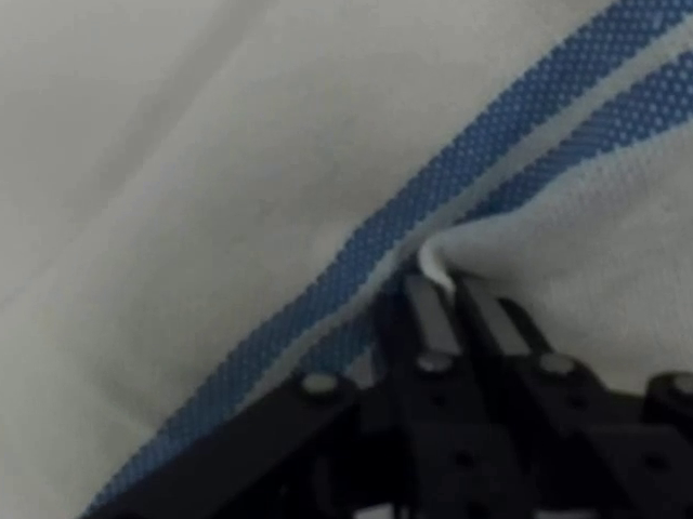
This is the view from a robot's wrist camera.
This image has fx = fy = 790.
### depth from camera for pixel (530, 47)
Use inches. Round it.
6 inches

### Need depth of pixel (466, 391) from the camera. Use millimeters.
125 millimeters

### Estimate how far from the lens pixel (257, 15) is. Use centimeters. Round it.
16 centimeters

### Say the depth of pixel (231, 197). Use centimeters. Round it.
17 centimeters

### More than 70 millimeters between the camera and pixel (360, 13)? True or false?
true

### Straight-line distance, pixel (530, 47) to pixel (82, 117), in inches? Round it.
4 inches

